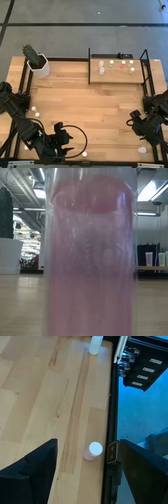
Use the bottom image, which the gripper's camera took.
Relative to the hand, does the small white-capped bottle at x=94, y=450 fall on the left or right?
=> Easy: right.
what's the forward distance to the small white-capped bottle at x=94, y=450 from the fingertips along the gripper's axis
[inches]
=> 6.1 inches from the fingertips.
